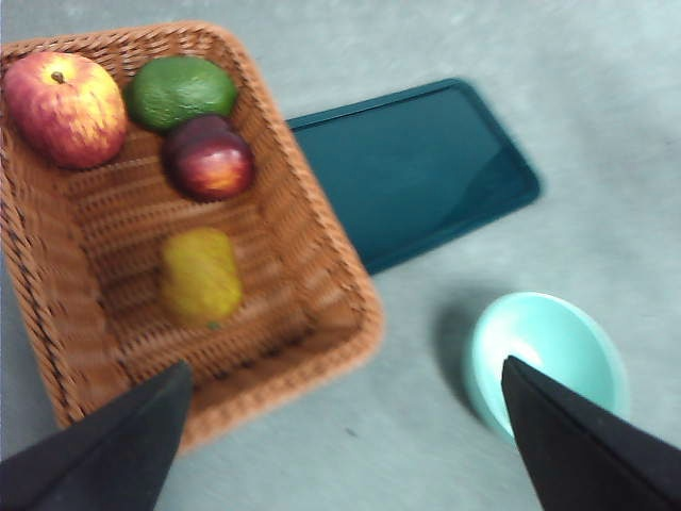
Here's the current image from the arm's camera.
The lateral move that lines the hand up with the kiwifruit is 3.8 inches left.
Only counting the approach direction, the kiwifruit is forward of the fingertip plane by 7.0 inches.
Moving straight along its axis, the tool tip reaches the level of the wicker basket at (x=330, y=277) after 8.4 inches.
The sideways correction needed to align the end effector with the wicker basket is 0.6 inches left.
